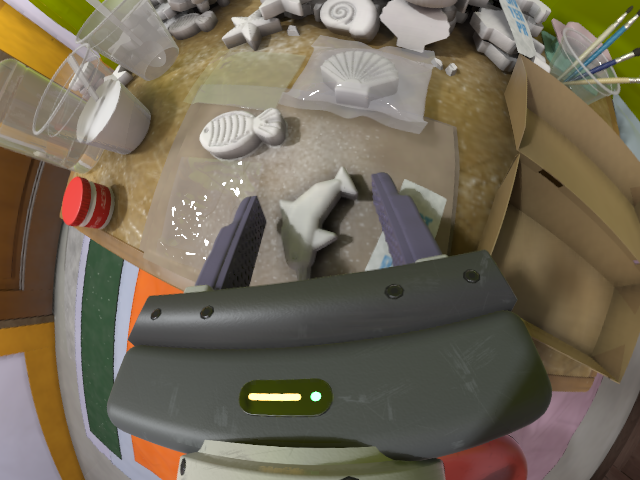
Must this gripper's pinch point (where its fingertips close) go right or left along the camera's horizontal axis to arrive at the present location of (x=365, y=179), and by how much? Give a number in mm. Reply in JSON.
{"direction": "right", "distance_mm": 33}

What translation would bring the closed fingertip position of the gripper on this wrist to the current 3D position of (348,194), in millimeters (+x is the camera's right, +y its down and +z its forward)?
(20, -4, 7)

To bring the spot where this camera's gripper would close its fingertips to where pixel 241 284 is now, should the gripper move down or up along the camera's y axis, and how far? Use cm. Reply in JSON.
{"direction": "down", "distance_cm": 4.4}

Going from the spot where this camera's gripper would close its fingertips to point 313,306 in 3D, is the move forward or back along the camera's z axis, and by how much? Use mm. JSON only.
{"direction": "back", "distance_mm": 90}

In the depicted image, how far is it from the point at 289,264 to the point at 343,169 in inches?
2.62

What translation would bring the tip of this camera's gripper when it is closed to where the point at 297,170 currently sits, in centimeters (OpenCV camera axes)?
(-1.3, -2.4, 2.5)

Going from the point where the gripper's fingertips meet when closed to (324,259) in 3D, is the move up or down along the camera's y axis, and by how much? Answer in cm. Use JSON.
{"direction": "down", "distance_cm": 3.7}

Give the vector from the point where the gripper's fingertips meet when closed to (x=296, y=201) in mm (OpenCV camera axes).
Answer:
(-12, 1, 5)

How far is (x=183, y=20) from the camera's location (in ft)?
0.653

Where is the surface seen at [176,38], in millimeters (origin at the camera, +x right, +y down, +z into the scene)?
(-177, -249, 215)

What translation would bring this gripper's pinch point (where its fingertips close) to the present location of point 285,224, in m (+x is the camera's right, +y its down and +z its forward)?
(-0.018, 0.015, 0.004)

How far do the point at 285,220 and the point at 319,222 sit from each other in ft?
0.068

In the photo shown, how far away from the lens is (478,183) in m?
0.161

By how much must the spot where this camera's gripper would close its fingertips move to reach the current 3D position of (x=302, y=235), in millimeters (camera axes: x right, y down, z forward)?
(-8, 22, 1)

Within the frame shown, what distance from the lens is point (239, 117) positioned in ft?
0.542

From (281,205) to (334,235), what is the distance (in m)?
0.038

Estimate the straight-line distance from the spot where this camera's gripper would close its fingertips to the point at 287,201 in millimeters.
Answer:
19

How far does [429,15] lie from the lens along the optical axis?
0.137 metres

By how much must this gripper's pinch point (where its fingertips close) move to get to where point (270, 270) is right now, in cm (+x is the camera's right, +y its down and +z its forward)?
(-3.1, 4.5, 2.2)

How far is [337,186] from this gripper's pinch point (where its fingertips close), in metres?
0.015
